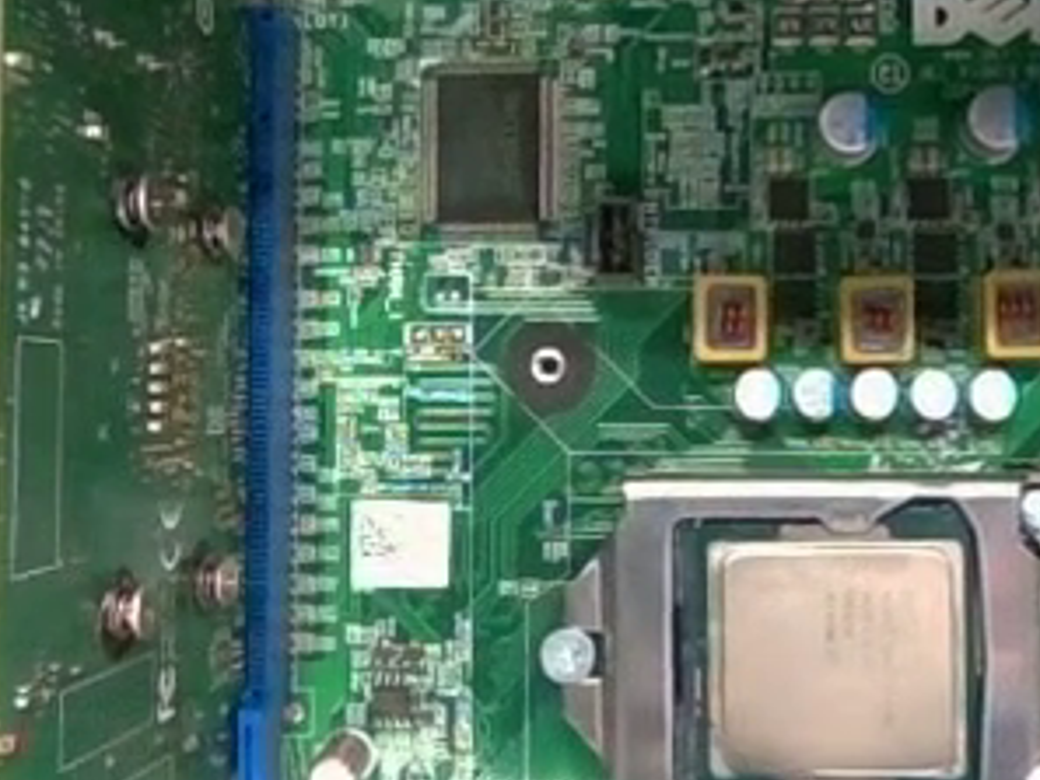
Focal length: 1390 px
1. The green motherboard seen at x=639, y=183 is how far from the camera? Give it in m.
In this image, the depth of the green motherboard seen at x=639, y=183 is roughly 0.186 metres.
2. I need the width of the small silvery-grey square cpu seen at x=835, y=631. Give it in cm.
Edge to edge, the small silvery-grey square cpu seen at x=835, y=631 spans 3.2 centimetres.
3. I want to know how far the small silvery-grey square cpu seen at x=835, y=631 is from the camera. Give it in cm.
The camera is separated from the small silvery-grey square cpu seen at x=835, y=631 by 17.6 centimetres.
